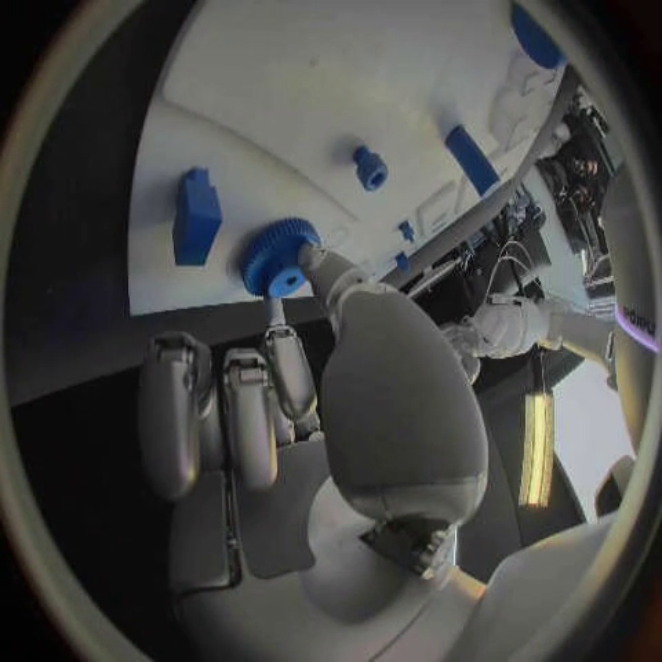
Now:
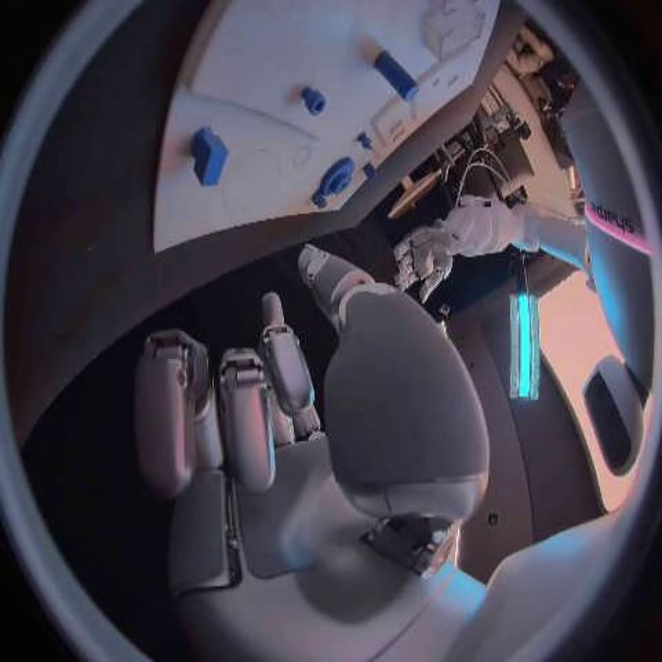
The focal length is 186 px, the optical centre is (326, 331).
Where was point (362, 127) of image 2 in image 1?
[406, 214]
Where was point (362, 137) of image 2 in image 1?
[404, 225]
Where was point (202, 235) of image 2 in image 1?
[194, 307]
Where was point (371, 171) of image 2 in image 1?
[402, 261]
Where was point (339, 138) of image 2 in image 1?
[381, 223]
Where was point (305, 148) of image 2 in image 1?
[340, 228]
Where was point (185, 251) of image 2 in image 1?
[173, 319]
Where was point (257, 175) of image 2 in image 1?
hidden
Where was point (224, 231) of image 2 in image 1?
[225, 305]
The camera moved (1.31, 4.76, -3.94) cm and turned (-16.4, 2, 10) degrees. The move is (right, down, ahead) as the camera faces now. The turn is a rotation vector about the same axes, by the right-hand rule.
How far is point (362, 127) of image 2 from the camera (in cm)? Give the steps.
Match in image 1: (406, 214)
Lens distortion: too large to triangulate
Estimated depth ≈ 17.8 cm
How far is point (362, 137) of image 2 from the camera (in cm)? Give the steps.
Match in image 1: (404, 225)
Lens distortion: too large to triangulate
Estimated depth ≈ 19.2 cm
